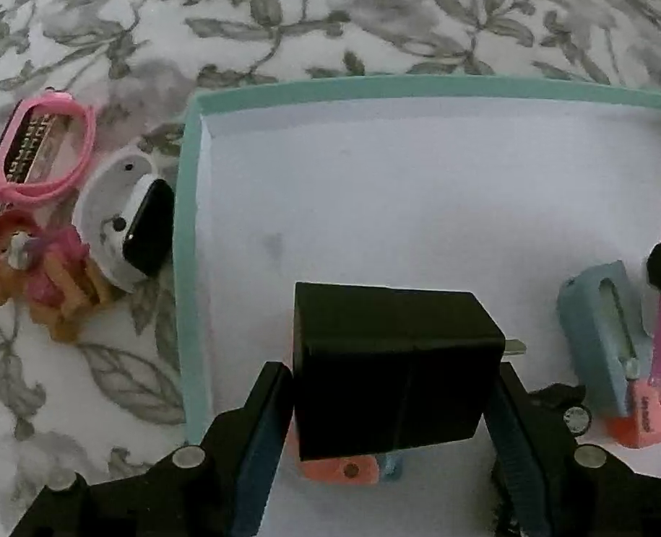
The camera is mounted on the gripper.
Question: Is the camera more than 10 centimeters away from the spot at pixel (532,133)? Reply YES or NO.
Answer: YES

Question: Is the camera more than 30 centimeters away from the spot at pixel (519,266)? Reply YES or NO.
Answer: NO

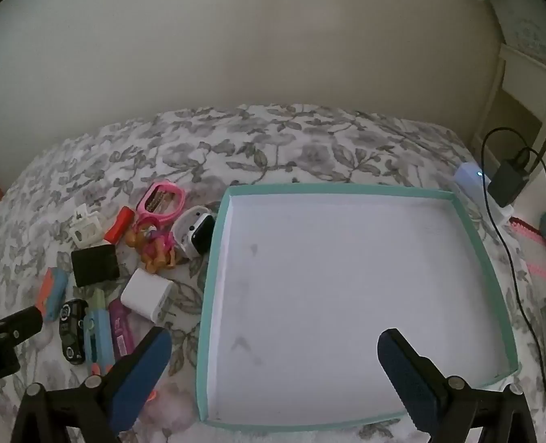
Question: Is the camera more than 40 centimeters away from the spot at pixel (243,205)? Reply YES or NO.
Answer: NO

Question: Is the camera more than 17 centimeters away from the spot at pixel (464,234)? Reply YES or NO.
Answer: YES

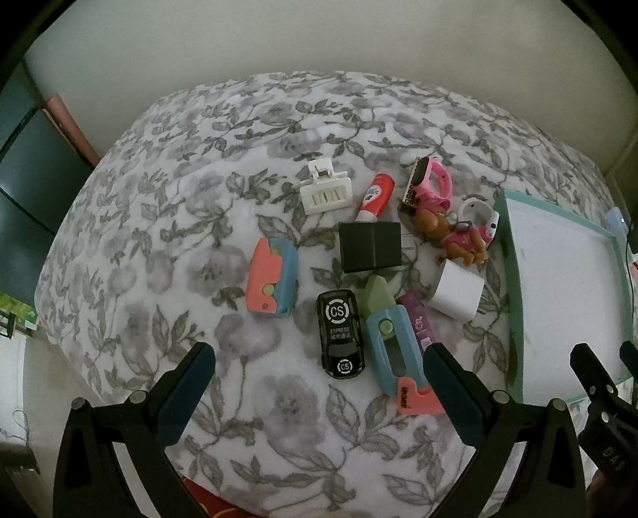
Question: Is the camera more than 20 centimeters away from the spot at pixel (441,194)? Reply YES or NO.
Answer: YES

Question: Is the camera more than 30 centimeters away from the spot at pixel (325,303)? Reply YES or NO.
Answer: NO

